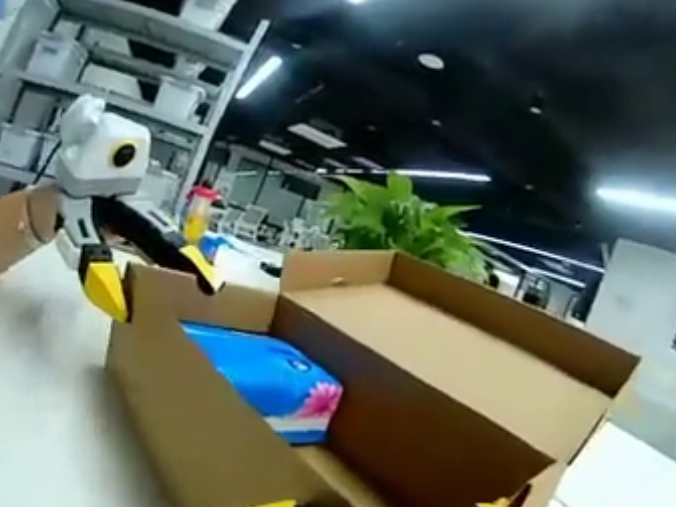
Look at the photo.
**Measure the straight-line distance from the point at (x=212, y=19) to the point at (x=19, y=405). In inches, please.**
106.8in

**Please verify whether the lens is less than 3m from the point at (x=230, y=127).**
no

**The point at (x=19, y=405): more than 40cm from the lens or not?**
no

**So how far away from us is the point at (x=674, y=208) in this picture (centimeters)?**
303.5cm

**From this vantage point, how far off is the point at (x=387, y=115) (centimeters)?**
467.8cm

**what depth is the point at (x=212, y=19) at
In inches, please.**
91.1in

